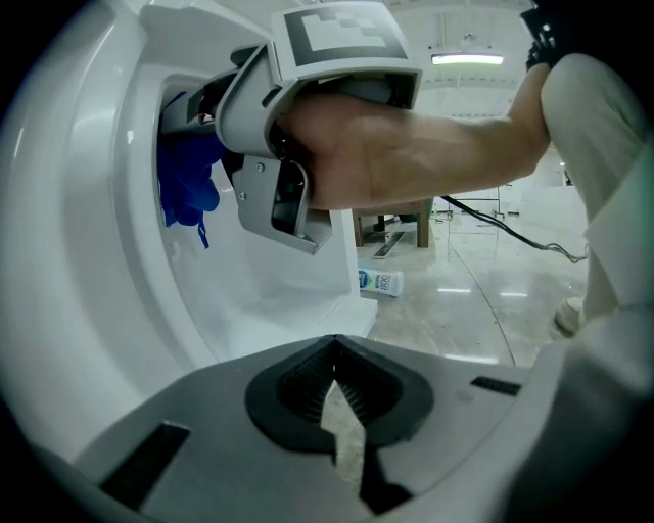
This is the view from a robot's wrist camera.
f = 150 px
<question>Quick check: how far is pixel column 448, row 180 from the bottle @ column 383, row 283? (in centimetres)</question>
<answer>33.0 cm</answer>
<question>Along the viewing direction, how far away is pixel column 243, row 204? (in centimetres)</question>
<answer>10.8 cm</answer>
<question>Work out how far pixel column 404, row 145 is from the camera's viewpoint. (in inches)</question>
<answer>3.0 in</answer>
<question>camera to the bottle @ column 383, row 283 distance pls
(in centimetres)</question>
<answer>38.3 cm</answer>
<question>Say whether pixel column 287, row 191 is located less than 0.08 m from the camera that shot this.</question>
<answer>No</answer>
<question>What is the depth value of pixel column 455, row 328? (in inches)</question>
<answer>9.3 in</answer>
